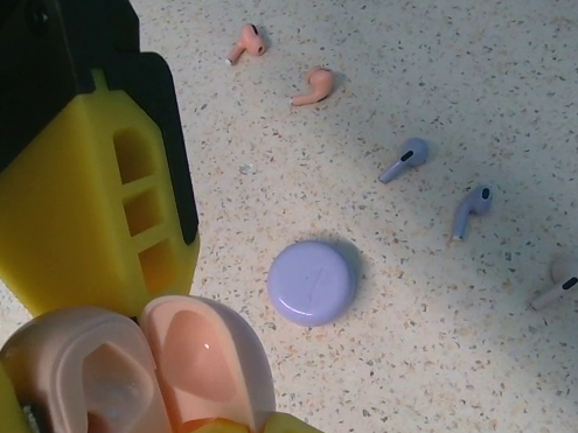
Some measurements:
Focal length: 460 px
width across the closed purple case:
4.8 cm
